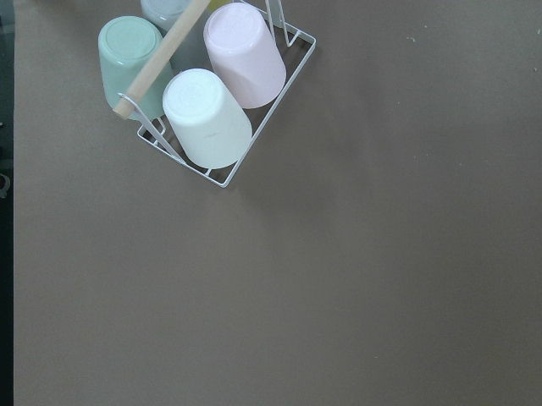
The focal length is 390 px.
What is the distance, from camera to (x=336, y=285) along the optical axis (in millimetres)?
467

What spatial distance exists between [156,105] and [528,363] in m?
0.496

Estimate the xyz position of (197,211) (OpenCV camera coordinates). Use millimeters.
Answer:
(-92, 8, 491)

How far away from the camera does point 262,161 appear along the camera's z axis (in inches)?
19.67

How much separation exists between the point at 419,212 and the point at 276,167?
18.4 centimetres

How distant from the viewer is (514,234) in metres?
0.469

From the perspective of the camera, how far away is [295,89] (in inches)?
20.29

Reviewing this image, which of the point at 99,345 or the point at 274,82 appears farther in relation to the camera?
the point at 99,345

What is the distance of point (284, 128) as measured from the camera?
50.6cm

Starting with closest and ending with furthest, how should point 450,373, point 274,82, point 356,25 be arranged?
1. point 274,82
2. point 450,373
3. point 356,25

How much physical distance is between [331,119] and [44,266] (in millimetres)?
403

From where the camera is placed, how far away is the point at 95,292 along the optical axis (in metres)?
0.478

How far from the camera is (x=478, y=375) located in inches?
17.40

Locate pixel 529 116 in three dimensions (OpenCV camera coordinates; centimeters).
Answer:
(32.5, -11.2, 49.4)

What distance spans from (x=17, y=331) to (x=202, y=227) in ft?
0.835

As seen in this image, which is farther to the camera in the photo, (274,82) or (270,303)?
(270,303)

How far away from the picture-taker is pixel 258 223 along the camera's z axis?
0.485 meters

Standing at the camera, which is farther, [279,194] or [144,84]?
[279,194]

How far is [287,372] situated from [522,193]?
0.354 meters

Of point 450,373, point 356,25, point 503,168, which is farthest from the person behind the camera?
point 356,25

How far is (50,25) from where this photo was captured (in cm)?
54.8

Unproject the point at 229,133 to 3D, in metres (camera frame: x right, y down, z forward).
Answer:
(-0.039, -0.068, 0.373)

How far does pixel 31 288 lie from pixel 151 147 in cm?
22.6
